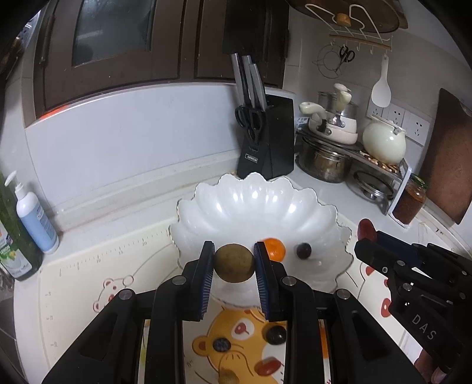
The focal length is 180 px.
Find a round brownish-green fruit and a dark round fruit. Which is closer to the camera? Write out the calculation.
Round brownish-green fruit: at (234, 263), depth ≈ 10.3 cm
Dark round fruit: at (276, 334), depth ≈ 17.1 cm
Depths: 10.3 < 17.1
Closer to the camera: round brownish-green fruit
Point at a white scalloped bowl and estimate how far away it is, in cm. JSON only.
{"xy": [257, 207], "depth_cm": 36.7}
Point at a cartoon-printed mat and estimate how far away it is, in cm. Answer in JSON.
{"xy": [88, 284], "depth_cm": 20.4}
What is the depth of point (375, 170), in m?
0.531
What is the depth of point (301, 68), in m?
0.486
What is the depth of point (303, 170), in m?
0.582
